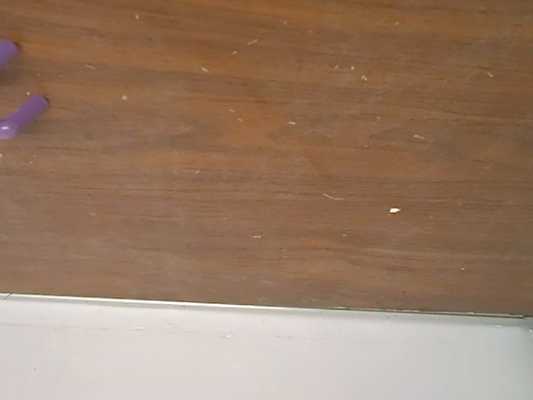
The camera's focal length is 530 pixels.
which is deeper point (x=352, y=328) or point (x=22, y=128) point (x=352, y=328)
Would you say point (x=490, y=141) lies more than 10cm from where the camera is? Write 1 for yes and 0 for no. 1
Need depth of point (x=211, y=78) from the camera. 29.0cm
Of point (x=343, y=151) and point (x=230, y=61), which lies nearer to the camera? point (x=230, y=61)
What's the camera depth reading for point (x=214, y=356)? 49.6cm
